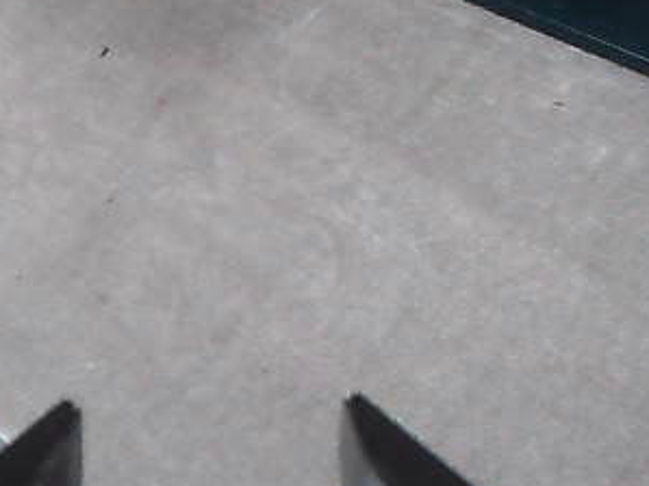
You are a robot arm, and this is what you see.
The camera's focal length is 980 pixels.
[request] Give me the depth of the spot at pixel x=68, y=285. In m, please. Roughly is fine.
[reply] about 0.39 m
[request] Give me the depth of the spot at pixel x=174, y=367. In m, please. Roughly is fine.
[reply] about 0.37 m
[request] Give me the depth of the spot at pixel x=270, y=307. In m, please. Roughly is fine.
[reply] about 0.37 m
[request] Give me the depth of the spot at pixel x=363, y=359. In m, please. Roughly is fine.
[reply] about 0.35 m
